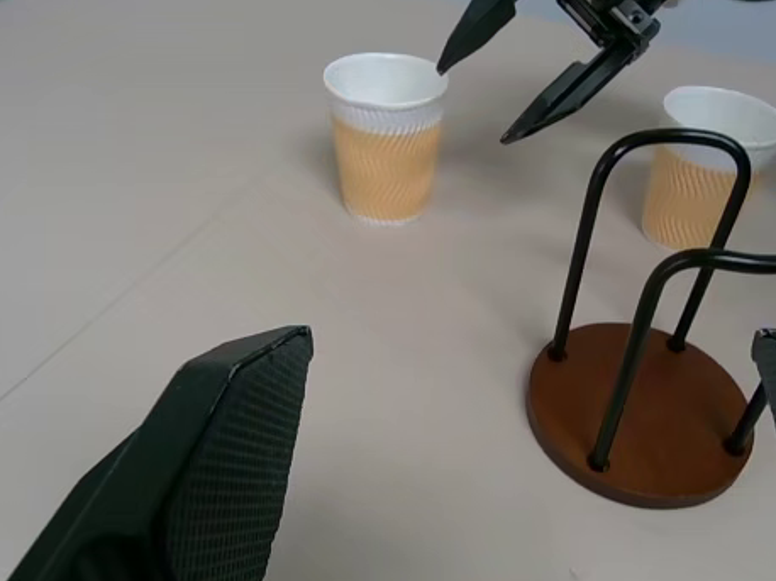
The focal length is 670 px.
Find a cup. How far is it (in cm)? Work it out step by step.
Pixel: (390, 148)
Edges: (385, 55), (385, 224)
Apparent size = 224 - 55 = 169 px
Real size ~ 9.8 cm
Depth = focal length * real size / apparent size = 670 * 9.8 / 169 = 38.9 cm
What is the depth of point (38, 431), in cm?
27.8
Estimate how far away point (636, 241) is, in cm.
41.5
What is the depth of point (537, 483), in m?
0.277
